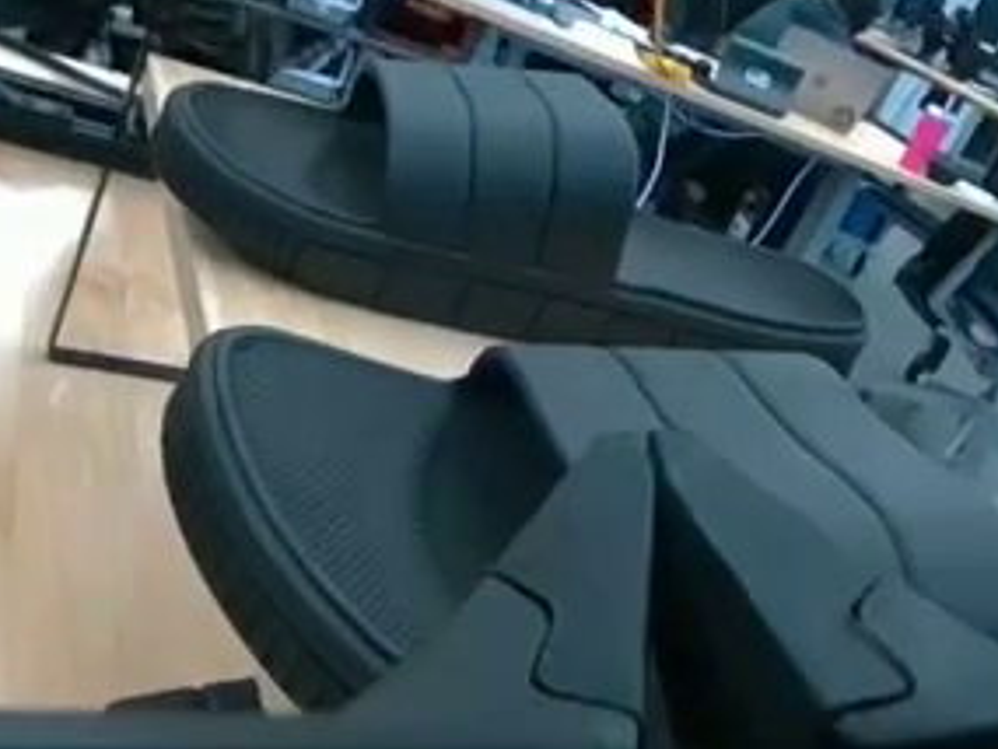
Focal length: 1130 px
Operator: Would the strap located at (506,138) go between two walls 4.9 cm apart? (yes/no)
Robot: No
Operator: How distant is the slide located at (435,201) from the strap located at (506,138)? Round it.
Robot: About 3 cm
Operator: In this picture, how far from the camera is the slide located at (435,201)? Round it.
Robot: About 32 cm
